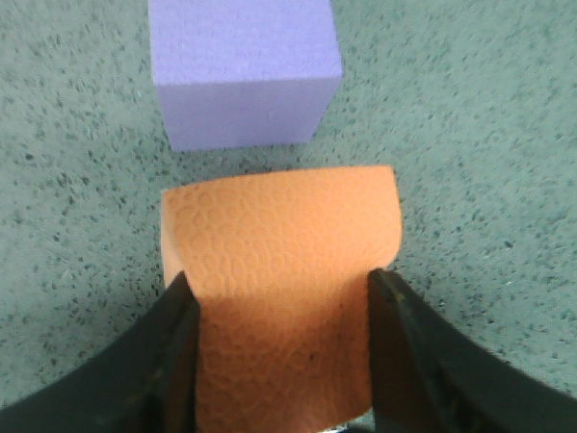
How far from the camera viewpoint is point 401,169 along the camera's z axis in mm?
211

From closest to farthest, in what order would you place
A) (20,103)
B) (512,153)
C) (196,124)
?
(196,124) < (20,103) < (512,153)

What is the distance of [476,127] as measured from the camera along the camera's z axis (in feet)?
0.728

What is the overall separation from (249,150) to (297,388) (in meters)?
0.117

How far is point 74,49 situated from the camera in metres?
0.204

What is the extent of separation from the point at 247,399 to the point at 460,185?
0.148 metres

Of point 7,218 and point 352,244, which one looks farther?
point 7,218

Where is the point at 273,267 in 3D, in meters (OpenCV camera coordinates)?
(-0.004, 0.012, 0.110)

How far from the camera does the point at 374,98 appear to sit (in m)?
0.218

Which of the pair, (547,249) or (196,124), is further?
(547,249)

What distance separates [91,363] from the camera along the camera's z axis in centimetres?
7.8

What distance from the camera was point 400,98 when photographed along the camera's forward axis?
220 mm

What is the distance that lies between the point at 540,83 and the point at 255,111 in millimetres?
153

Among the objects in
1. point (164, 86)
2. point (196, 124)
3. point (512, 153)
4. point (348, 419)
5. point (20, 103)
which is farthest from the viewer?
point (512, 153)

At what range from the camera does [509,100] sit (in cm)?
22.8

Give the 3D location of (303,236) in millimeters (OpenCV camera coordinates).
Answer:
(4, 5, 113)

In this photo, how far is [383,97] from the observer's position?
21.9 cm

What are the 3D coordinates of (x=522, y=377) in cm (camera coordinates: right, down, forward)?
(3.6, 2.5, 7.5)

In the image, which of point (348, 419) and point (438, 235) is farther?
point (438, 235)

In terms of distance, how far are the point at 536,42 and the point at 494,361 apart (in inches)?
8.43

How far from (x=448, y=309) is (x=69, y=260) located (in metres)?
0.153

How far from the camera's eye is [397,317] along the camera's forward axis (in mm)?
97

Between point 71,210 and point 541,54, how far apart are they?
0.762 ft
